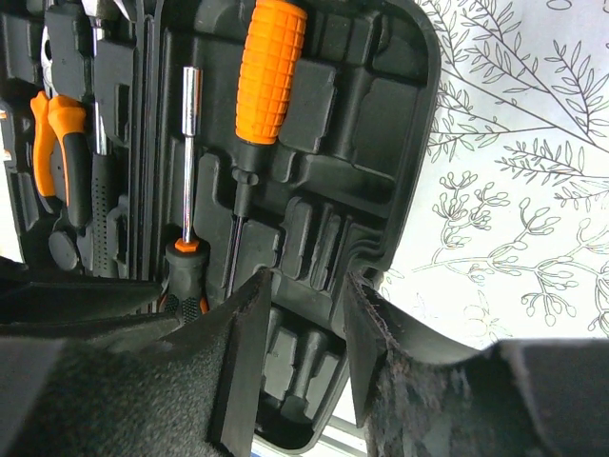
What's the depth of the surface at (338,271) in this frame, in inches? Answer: Approximately 7.2 in
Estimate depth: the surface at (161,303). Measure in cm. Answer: Approximately 24.7 cm
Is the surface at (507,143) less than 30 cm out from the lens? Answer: Yes
